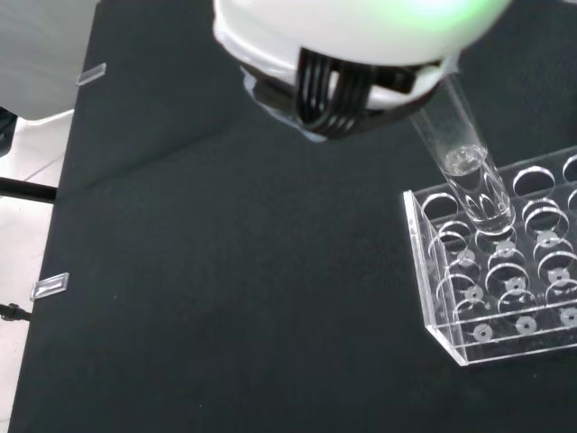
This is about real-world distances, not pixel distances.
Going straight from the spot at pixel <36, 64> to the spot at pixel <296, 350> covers 1.588 m.
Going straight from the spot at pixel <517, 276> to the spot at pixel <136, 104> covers 0.435 m.
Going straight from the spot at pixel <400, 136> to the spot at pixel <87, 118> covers 0.387 m.
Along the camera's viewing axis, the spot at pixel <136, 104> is 0.598 m out.
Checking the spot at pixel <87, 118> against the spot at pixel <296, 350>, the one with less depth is the spot at pixel <296, 350>.
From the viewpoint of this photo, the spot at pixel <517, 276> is 0.323 m away.
